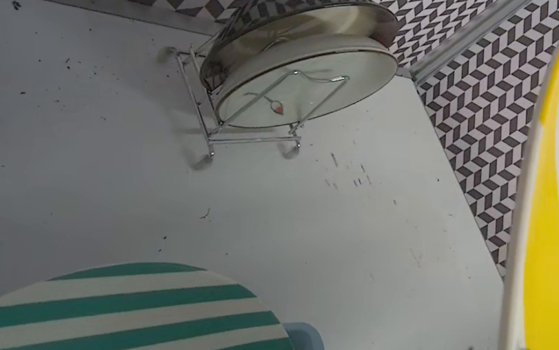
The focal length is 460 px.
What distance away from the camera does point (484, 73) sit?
0.828m

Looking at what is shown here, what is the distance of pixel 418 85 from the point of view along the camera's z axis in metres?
0.944

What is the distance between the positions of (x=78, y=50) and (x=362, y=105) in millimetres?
416

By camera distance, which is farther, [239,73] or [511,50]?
[511,50]

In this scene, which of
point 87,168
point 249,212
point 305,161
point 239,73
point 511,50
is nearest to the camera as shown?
point 239,73

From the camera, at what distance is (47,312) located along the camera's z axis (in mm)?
347

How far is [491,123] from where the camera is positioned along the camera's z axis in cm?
83.0

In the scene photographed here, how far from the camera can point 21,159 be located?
1.525ft

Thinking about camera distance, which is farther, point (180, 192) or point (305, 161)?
point (305, 161)

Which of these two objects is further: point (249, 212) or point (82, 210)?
point (249, 212)

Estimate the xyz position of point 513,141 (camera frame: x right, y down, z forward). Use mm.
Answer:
(430, -50, 800)

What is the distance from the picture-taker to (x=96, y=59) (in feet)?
1.784

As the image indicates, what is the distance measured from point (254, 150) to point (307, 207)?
9.2 centimetres

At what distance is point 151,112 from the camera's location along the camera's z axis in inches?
21.73

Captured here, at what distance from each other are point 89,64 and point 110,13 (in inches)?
2.78

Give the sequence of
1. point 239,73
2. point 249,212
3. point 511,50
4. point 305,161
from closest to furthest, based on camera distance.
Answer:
point 239,73 < point 249,212 < point 305,161 < point 511,50

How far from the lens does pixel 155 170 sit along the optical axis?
52.4 cm

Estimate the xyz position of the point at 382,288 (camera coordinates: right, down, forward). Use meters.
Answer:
(0.137, 0.142, 0.634)

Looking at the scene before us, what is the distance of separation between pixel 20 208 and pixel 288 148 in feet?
0.912

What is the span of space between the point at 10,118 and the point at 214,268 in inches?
7.80

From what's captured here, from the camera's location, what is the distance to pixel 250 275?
0.530 m

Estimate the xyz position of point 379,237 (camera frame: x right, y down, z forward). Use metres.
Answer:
(0.143, 0.086, 0.680)

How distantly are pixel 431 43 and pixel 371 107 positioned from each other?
20.3 centimetres
